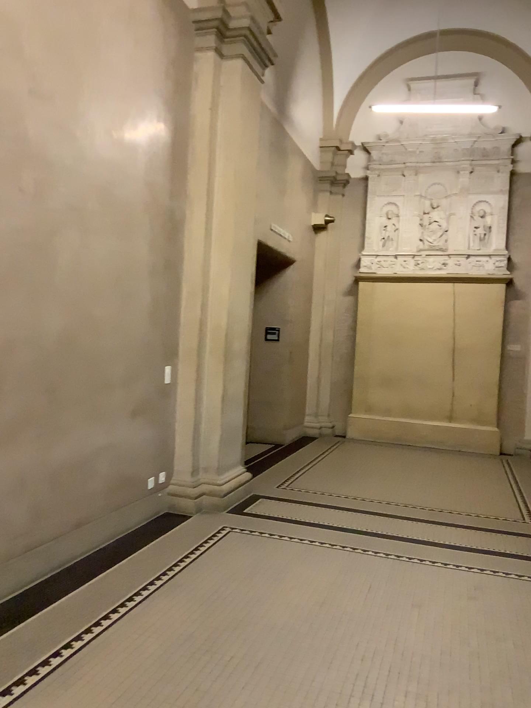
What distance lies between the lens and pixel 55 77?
11.0 ft

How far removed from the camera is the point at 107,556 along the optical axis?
12.8 ft

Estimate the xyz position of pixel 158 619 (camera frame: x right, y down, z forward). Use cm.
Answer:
(-57, 139, 306)

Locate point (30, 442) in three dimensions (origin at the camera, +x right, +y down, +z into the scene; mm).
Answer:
(-1345, 516, 3352)

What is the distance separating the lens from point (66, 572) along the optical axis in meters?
3.59

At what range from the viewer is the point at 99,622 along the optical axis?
298cm

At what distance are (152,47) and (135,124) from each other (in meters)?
0.69

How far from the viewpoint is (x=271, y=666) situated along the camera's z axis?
2.69 metres

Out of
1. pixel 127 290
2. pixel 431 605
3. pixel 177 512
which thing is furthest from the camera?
pixel 177 512

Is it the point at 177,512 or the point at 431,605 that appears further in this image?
the point at 177,512

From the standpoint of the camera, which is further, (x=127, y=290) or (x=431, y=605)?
(x=127, y=290)

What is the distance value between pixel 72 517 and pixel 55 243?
5.66 feet

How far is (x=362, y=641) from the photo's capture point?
2.94 metres

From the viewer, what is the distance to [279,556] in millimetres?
4047

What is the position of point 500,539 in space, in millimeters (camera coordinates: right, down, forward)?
(1816, 1455, 4570)

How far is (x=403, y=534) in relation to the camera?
15.1ft

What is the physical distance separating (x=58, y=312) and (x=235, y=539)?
6.79 ft

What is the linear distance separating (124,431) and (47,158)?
2.00 metres

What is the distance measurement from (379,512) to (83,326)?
2.88 m

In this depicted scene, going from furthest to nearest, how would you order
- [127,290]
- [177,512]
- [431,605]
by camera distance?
[177,512] → [127,290] → [431,605]

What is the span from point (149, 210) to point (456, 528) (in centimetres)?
350

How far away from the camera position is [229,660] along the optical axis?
2717 millimetres
